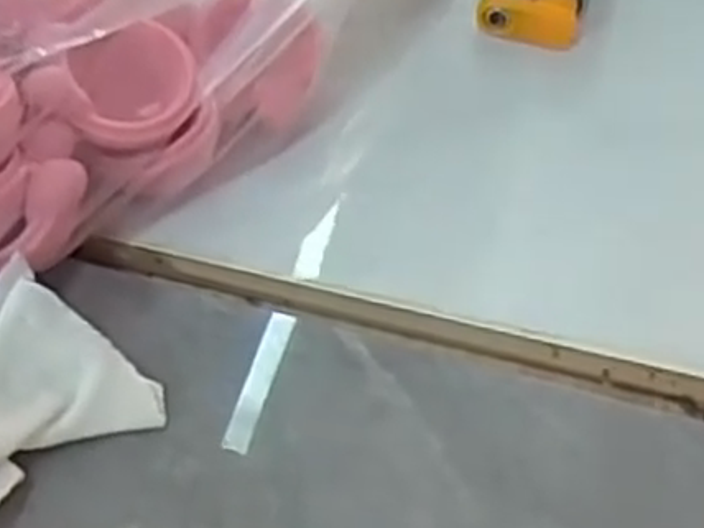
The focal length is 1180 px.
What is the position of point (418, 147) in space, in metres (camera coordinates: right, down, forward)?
(0.015, -0.026, 0.265)

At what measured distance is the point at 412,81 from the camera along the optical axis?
0.28 meters

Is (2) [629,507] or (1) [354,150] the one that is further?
(1) [354,150]

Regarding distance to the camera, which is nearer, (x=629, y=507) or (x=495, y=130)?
(x=629, y=507)

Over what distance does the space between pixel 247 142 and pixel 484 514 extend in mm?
93

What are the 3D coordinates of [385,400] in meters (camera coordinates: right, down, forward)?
(0.006, 0.026, 0.225)

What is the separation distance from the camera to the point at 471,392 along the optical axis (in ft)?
0.75

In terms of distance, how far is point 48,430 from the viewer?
0.21 meters

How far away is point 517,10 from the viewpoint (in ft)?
0.93

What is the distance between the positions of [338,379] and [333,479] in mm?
21

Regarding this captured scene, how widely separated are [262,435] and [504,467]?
44mm

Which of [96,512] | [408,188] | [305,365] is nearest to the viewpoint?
[96,512]

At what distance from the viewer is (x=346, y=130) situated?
0.863 feet

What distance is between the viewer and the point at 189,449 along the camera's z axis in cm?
21.5

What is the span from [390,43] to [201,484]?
0.12 m

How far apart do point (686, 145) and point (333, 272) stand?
88mm

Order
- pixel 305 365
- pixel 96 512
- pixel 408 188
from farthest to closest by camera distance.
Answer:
pixel 408 188 → pixel 305 365 → pixel 96 512

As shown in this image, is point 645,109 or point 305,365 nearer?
point 305,365

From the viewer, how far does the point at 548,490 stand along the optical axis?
21.7cm

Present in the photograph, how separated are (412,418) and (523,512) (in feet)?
0.09

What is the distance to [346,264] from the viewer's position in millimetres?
242

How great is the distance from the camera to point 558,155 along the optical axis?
26.8cm

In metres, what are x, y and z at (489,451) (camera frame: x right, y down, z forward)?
(0.025, 0.034, 0.221)
